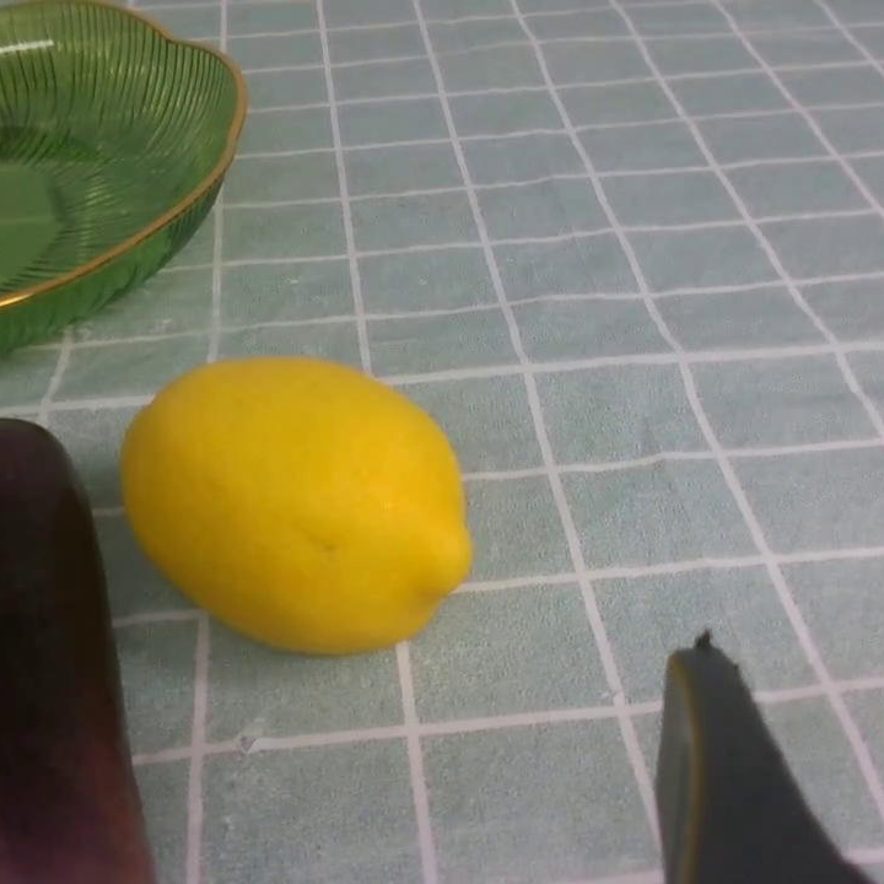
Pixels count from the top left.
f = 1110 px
the lemon @ (295, 504) - width ... 80 mm
distance from camera to the lemon @ (295, 504) ... 232 mm
the eggplant @ (14, 637) to the lemon @ (295, 504) straight line ... 61 mm
